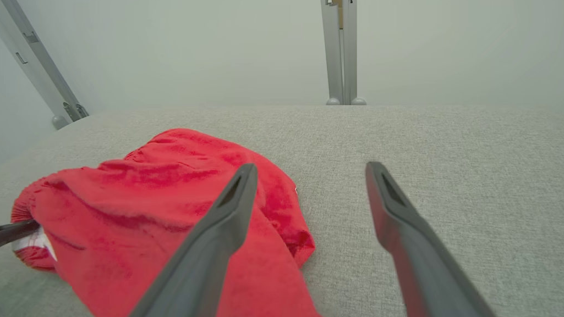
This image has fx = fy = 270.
In this photo, of point (83, 149) and point (163, 1), the more distant one is point (163, 1).
In this photo, of point (403, 86) and point (160, 18), the more distant one is point (160, 18).
In this photo, of point (69, 255) and point (36, 48), the more distant one is point (36, 48).
The camera is separated from point (361, 302) by 7.1 in.
The 3D distance between point (361, 302) and point (83, 149) comes to 17.9 in.
A straight line from point (36, 48) to point (163, 1) would be 22.1 in long.
Measured point to point, point (403, 86) and point (69, 255) are 26.7 in apart.
